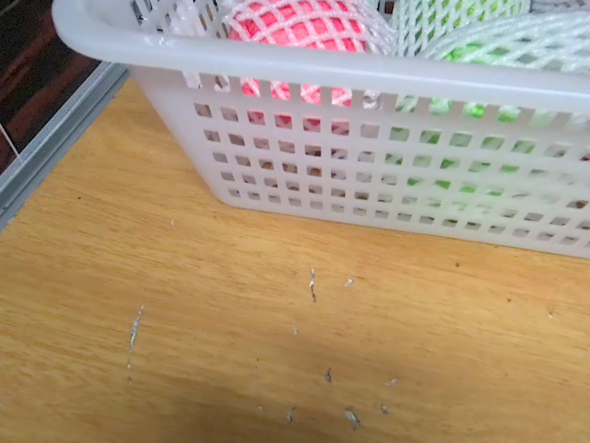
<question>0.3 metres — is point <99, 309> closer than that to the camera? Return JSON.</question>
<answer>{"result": true}</answer>
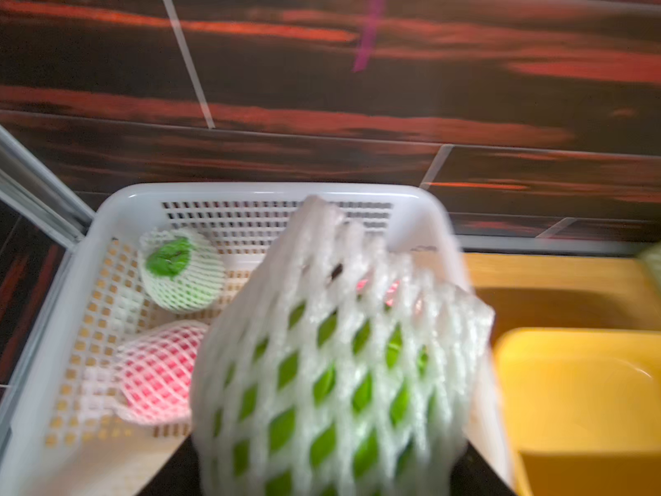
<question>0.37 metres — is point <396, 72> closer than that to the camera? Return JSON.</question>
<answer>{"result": true}</answer>
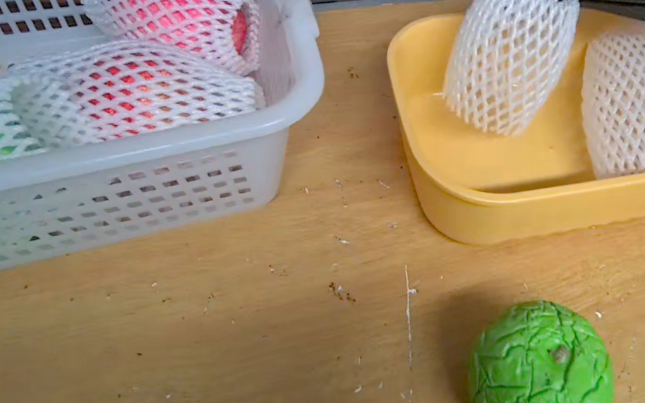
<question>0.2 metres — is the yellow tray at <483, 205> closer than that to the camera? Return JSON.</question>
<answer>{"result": false}</answer>
